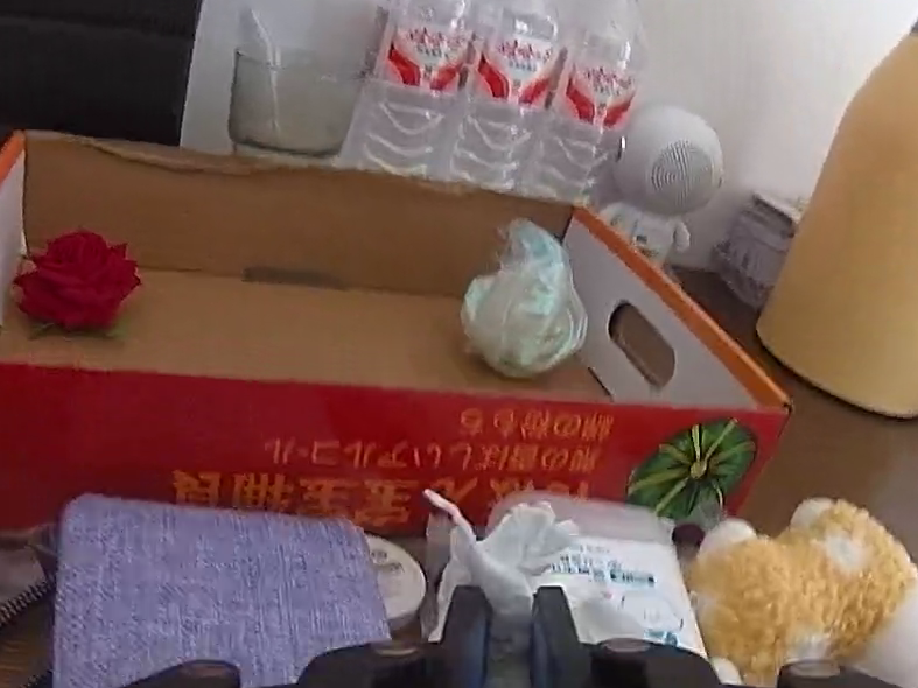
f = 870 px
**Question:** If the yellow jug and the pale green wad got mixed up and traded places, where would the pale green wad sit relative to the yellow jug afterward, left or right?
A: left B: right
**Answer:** B

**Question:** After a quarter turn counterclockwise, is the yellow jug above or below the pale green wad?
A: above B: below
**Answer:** A

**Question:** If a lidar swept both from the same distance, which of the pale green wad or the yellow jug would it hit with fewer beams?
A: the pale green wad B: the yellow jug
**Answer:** A

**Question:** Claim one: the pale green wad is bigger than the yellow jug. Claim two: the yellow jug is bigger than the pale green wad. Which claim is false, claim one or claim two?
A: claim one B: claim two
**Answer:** A

